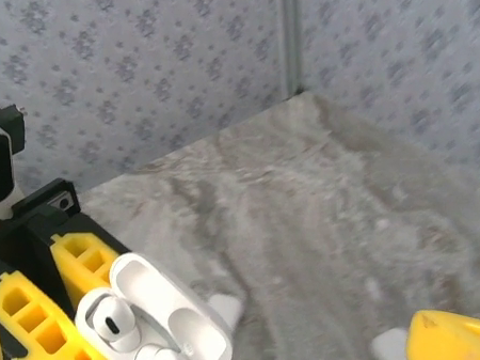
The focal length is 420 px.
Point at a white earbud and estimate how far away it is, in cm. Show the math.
Position in the image: (115, 326)
Edges: (98, 304), (138, 344)
Apparent size = √((138 − 98)² + (344 − 304)²) = 57 px
True size ≈ 2.2 cm
Depth = focal length × true size / apparent size = 420 × 2.2 / 57 = 16.2 cm
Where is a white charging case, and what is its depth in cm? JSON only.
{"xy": [174, 319], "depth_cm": 16.1}
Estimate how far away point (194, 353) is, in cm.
16.2
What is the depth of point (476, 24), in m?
0.534
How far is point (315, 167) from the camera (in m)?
0.688
